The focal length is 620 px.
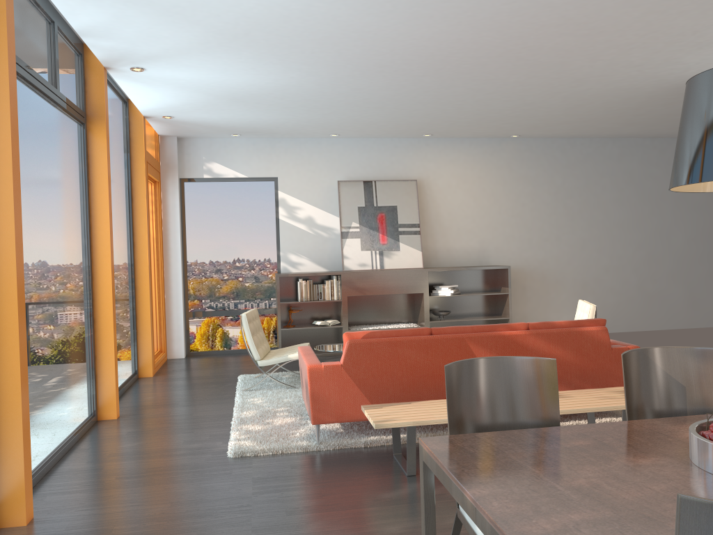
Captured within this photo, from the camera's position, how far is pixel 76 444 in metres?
4.80

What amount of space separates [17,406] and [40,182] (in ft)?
5.61

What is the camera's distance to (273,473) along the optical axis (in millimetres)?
4037

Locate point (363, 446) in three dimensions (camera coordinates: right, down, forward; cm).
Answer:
(5, 135, 452)

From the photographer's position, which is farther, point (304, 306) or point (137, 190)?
point (304, 306)

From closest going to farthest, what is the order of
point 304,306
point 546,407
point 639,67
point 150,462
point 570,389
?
point 546,407 → point 150,462 → point 570,389 → point 639,67 → point 304,306

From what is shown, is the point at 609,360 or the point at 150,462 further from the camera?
the point at 609,360

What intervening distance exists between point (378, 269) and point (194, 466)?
16.8 feet

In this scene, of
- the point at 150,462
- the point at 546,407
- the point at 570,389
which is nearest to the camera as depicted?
the point at 546,407

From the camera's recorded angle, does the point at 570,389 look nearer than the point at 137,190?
Yes

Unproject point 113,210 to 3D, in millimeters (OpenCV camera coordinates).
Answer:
(-2578, -546, 6560)

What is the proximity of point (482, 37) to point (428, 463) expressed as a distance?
387 cm

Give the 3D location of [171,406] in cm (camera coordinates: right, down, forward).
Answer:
(-178, 139, 594)

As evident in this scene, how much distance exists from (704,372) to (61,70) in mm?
4870

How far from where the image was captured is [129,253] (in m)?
7.32

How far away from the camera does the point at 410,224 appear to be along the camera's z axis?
30.1 feet

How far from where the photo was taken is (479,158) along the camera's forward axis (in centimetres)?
961

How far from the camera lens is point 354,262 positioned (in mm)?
8953

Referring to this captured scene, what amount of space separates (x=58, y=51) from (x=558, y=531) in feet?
16.2

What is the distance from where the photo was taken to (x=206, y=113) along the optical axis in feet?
24.3

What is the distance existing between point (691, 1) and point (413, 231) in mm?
5199

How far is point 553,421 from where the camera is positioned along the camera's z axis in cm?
251

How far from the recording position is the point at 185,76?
5881 mm
